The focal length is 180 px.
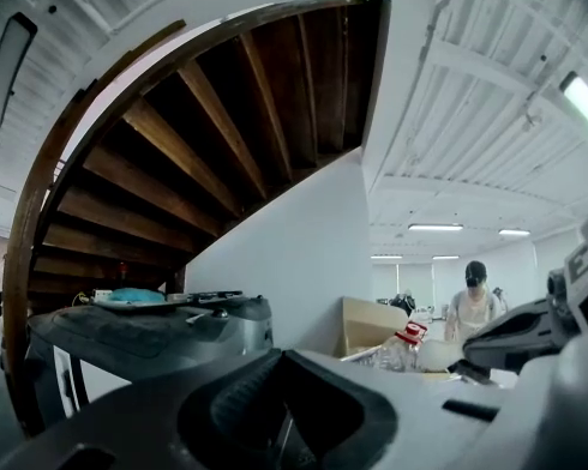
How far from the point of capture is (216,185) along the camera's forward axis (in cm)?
116.4

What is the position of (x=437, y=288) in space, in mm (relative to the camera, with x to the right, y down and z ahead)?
(4333, 1464, 4529)

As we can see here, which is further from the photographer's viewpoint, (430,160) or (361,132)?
(430,160)

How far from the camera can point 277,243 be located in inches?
60.02

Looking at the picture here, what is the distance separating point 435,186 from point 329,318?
2.29m

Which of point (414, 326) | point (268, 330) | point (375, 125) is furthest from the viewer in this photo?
point (375, 125)

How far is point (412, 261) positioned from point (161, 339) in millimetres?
5731

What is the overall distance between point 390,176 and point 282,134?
1699 mm

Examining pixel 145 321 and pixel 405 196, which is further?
pixel 405 196

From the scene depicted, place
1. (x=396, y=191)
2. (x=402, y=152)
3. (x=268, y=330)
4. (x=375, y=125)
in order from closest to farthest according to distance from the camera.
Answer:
(x=268, y=330) < (x=375, y=125) < (x=402, y=152) < (x=396, y=191)

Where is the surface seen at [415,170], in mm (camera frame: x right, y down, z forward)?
(1553, -856, 2084)

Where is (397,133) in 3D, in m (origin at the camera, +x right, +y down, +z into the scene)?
(0.842, -0.844, 1.313)

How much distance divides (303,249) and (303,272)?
190 millimetres

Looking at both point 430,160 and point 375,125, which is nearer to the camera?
point 375,125

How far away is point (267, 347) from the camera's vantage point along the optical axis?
98.0 centimetres

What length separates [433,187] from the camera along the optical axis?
85.33 inches

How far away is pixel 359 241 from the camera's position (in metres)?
1.51

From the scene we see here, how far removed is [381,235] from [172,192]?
4.09m

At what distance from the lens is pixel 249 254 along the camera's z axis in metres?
1.52

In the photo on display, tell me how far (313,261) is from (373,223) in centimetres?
284.5

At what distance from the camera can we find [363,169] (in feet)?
5.91

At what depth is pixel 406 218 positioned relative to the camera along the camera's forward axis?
11.253 feet

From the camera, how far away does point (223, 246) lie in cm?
155.7
